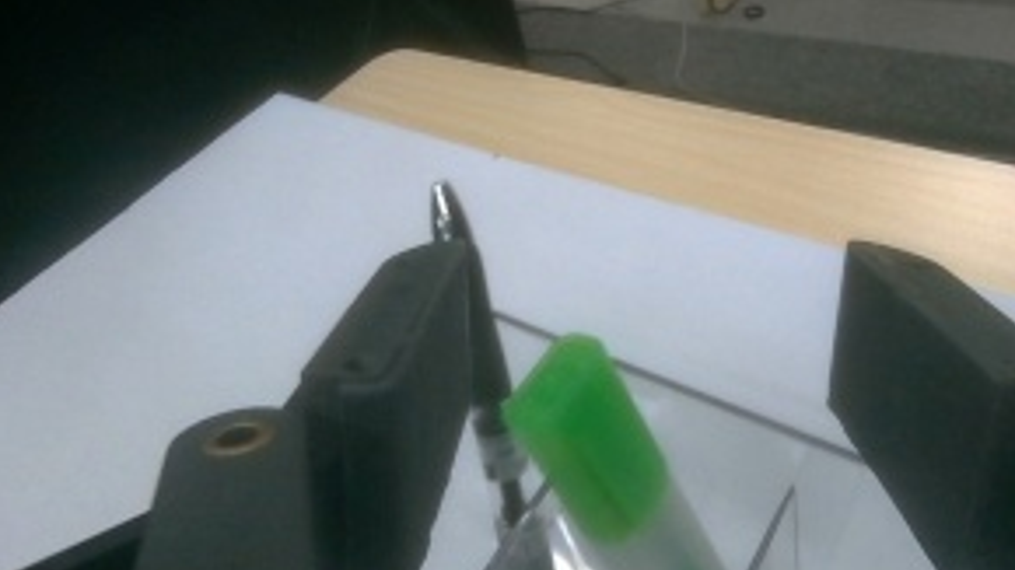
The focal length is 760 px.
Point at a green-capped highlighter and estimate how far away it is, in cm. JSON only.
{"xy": [582, 431], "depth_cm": 14.5}
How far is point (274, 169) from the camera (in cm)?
45.0
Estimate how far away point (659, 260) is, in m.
0.335
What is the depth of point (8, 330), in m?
0.393
